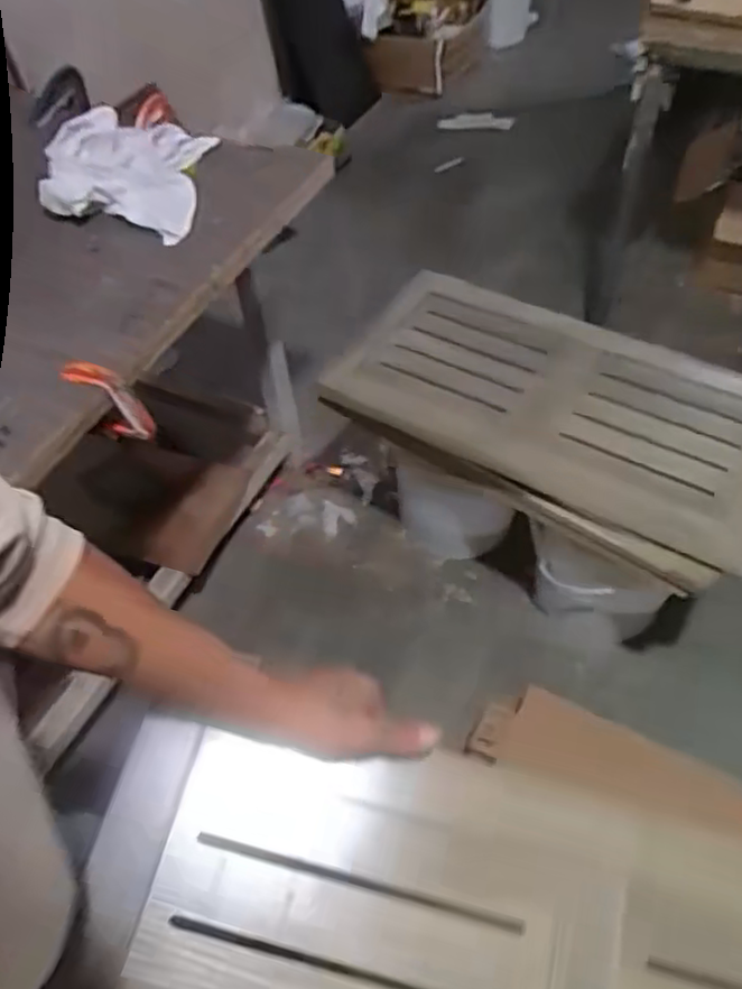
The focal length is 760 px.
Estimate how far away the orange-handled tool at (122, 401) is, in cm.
93.5
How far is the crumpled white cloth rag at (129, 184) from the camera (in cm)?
113.8
